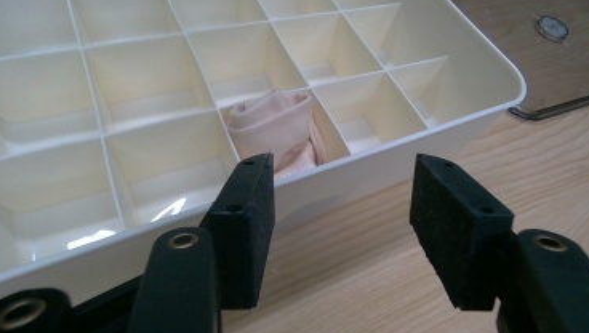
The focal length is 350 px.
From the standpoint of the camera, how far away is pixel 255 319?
18.5 cm

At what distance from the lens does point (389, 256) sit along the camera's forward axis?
0.702ft

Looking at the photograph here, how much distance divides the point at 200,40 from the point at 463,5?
12.27 inches

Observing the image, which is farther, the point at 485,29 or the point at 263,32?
the point at 485,29

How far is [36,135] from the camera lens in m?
0.22

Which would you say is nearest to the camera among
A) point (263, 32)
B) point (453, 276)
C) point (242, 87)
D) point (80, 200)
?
point (453, 276)

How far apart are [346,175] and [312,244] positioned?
62mm

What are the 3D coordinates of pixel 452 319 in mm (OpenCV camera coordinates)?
(93, 90, 200)

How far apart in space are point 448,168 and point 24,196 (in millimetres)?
201

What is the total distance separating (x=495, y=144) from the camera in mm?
278

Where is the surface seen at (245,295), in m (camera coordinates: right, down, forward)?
(-0.011, 0.029, 0.080)

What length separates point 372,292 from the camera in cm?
20.1

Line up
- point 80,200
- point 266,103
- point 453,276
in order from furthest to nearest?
point 80,200, point 266,103, point 453,276

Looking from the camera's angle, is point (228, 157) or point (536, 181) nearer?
point (228, 157)

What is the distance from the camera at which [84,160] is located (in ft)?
0.58

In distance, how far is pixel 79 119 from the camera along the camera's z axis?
22.8cm

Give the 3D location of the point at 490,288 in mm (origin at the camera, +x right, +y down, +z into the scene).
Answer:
(43, 27, 74)

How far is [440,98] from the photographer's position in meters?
0.26

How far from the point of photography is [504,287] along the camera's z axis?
0.07 meters

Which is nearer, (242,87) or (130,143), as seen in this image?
(130,143)

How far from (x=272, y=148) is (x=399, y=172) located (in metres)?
0.08

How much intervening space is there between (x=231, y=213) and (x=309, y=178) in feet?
0.26

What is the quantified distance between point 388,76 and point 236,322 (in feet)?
0.57
